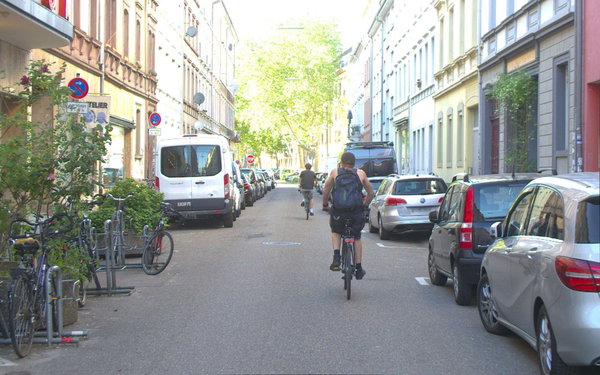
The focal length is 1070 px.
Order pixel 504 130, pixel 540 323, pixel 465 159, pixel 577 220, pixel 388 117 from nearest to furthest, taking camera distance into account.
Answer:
1. pixel 577 220
2. pixel 540 323
3. pixel 504 130
4. pixel 465 159
5. pixel 388 117

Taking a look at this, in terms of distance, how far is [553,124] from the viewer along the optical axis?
24.7 metres

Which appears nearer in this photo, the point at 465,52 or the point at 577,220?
the point at 577,220

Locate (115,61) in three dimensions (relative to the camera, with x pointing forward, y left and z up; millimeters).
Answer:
(34089, 5818, 3855)

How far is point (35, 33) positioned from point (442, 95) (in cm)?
2474

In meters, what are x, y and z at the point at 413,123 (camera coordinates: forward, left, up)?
(55.85, -6.03, 3.11)

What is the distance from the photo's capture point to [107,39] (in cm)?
3244

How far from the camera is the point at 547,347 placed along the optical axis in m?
8.20

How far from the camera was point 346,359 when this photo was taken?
8.77m

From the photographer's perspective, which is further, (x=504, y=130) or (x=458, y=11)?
(x=458, y=11)

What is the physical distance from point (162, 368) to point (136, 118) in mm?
31227

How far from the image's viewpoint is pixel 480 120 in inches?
1402

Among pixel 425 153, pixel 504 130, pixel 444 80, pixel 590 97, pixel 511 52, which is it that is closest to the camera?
pixel 590 97

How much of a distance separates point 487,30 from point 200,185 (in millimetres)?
12182

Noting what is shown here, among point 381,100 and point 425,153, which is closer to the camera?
point 425,153

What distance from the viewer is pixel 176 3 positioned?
5051 centimetres

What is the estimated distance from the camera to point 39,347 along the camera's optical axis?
29.4 ft

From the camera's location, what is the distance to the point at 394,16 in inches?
2716

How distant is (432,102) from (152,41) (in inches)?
514

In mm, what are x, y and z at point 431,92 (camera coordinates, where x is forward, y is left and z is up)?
(48578, -6051, 4136)

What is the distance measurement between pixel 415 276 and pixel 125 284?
4.54 metres

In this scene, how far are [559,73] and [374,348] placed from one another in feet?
52.5

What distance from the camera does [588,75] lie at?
21159 mm
